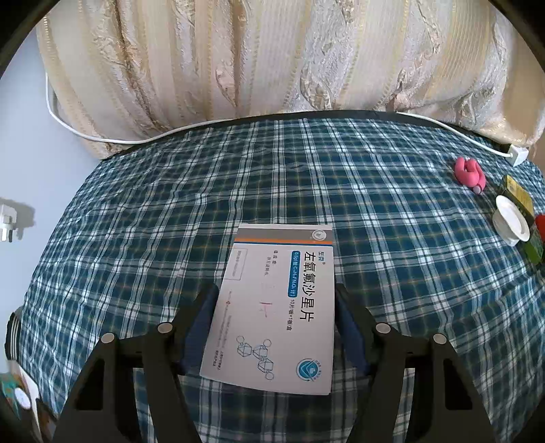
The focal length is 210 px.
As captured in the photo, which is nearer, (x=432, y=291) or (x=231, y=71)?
(x=432, y=291)

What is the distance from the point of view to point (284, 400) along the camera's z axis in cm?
8.6

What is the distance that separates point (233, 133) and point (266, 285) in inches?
10.25

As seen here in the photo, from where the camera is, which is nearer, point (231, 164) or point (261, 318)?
point (261, 318)

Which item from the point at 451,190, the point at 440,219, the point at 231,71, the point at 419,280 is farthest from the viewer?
the point at 231,71

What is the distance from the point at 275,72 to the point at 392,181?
0.241 meters

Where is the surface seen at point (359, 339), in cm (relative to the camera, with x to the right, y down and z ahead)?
(3.4, 4.2, 6.9)

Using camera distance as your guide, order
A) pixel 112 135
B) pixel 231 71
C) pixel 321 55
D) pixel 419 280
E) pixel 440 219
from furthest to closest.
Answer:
pixel 112 135, pixel 231 71, pixel 321 55, pixel 440 219, pixel 419 280

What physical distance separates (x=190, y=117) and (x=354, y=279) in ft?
1.192

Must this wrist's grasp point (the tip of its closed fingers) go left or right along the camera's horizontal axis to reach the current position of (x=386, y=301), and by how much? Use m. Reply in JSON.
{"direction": "right", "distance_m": 0.073}

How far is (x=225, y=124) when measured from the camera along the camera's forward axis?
31.7 cm

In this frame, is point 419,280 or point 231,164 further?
point 231,164

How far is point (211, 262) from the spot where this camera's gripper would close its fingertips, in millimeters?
51

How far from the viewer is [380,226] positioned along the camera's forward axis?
154 mm

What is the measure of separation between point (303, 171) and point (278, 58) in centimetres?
20.3

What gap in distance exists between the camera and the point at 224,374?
0.260ft

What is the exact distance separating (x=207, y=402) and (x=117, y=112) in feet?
1.393

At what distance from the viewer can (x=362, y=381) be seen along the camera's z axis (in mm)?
86

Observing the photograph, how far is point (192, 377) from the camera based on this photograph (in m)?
0.097

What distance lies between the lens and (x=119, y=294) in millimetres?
137

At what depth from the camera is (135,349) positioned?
6.0 centimetres

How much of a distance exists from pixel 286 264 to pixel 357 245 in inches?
2.49

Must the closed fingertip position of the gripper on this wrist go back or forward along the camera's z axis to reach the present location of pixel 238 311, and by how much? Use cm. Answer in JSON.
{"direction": "back", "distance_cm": 3.0}

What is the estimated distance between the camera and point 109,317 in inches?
4.84

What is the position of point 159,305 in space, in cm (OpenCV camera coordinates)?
(-8.4, 5.4, 13.0)

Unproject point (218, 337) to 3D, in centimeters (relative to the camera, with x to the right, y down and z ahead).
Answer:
(-2.7, 5.3, 9.2)

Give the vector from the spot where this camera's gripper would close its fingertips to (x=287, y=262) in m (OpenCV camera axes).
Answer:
(0.008, -0.017, -0.014)
